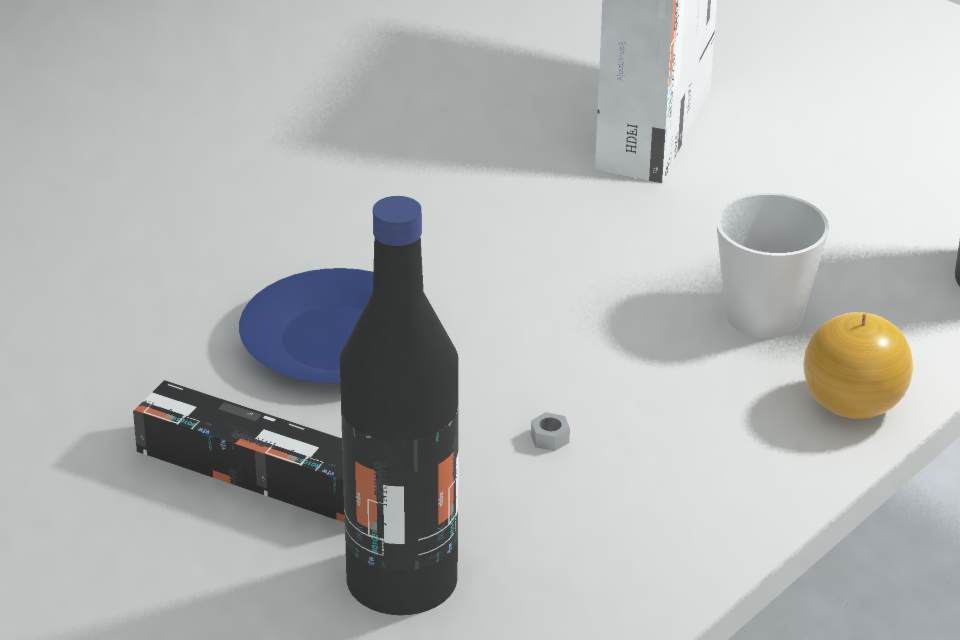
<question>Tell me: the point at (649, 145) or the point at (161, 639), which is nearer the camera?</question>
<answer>The point at (161, 639) sits closer.</answer>
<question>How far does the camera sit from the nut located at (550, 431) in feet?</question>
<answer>It's about 5.9 ft away.</answer>
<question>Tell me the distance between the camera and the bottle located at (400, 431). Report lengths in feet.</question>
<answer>It's about 5.1 ft away.</answer>
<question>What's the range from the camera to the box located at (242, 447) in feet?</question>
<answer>The box located at (242, 447) sits about 5.7 ft away.</answer>
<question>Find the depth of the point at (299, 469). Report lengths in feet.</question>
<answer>5.7 ft.</answer>
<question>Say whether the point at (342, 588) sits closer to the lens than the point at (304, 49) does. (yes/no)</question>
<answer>Yes</answer>
